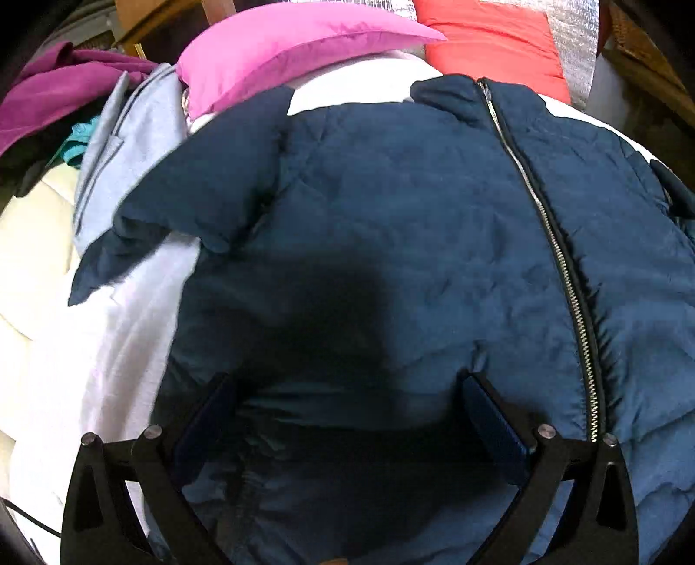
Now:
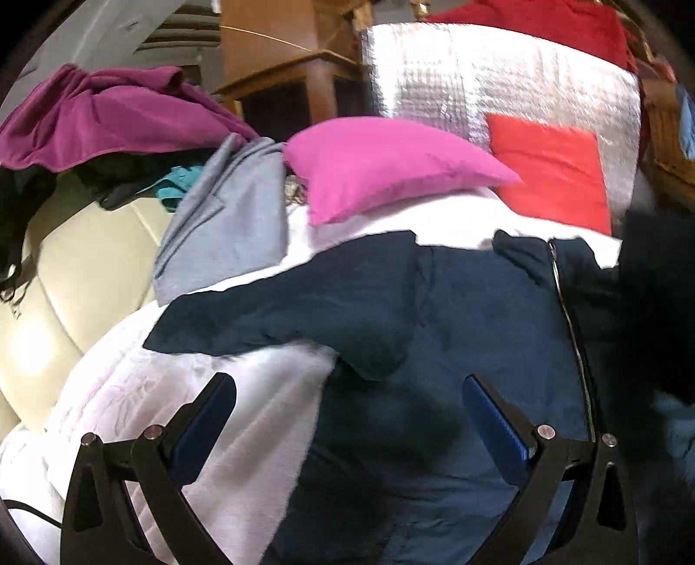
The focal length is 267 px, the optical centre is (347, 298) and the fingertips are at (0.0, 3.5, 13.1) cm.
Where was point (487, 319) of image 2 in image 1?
[396, 163]
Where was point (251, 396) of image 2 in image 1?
[130, 312]
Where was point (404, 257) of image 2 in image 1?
[273, 114]
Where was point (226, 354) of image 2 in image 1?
[114, 276]
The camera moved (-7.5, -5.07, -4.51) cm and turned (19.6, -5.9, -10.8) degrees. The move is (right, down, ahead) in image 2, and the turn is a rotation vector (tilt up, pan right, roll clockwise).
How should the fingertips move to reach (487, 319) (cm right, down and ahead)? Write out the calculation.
Same point in image 1: (396, 163)
Lens distortion: too large to triangulate
Depth ~ 24.6 cm
Right of the camera ~ 14.3 cm
Down from the camera ~ 2.1 cm
From the fingertips = (right, down, depth) - fingertips = (14.3, 2.1, 24.6) - (0.0, 3.5, 13.1) = (14.3, -1.4, 11.5) cm
Would closing now pinch that exact spot? no
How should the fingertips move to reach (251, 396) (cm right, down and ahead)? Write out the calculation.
Same point in image 1: (130, 312)
Lens distortion: too large to triangulate
Depth ~ 21.8 cm
Right of the camera ~ -8.6 cm
Down from the camera ~ 8.8 cm
From the fingertips = (right, down, depth) - fingertips = (-8.6, 8.8, 21.8) - (0.0, 3.5, 13.1) = (-8.6, 5.3, 8.7) cm
Would closing now pinch that exact spot? no
